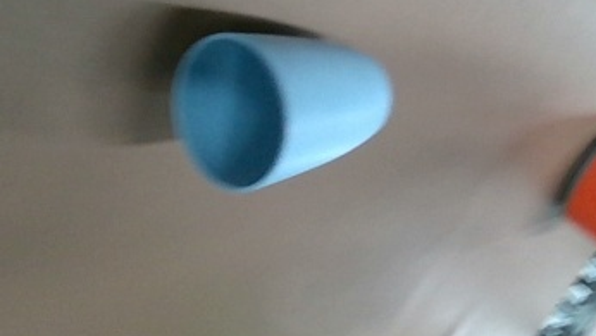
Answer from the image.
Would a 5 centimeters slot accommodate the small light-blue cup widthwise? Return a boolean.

False

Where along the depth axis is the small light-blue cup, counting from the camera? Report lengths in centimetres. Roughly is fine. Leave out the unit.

34

